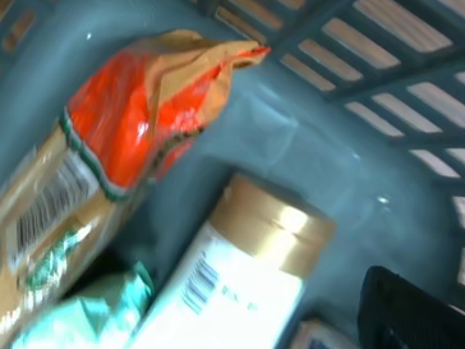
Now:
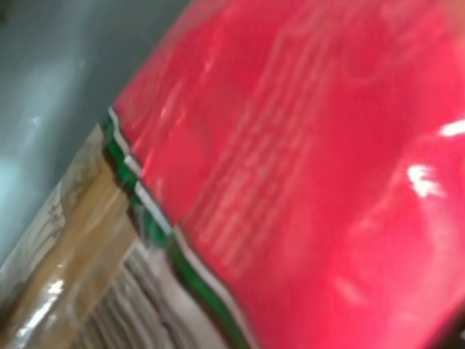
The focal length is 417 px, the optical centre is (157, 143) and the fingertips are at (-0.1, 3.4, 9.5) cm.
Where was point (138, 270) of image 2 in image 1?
[67, 161]
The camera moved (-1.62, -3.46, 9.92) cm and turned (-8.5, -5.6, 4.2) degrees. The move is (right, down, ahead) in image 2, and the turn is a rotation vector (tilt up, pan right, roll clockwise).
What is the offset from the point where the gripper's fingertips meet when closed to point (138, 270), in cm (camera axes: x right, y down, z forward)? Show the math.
In image 1: (67, 161)
Lens distortion: small
With the camera's turn undone = (67, 161) rotated by (8.5, 5.6, -4.2) degrees = (108, 104)
Disparity in y = 104 - 270 = -166 px
Pixels from centre = 104 - 143 = -39 px
Depth = (focal length * move down - pixels from centre * move ahead) / disparity = (417 * (-3.46) - (-39) * 9.92) / (-166) = (-1442.82 - (-386.88)) / (-166) = -1055.94 / (-166) = 6.4 cm
Right of the camera = (x - centre x) * depth / focal length = (138 - 157) * 6.4 / 417 = -0.3 cm
Down from the camera = (y - centre y) * depth / focal length = (270 - 143) * 6.4 / 417 = 1.9 cm
From the fingertips = (right, down, depth) - fingertips = (-0.3, 1.9, 6.4) - (-0.1, 3.4, 9.5) = (-0.2, -1.5, -3.1) cm
Is that point where the fingertips would close? no
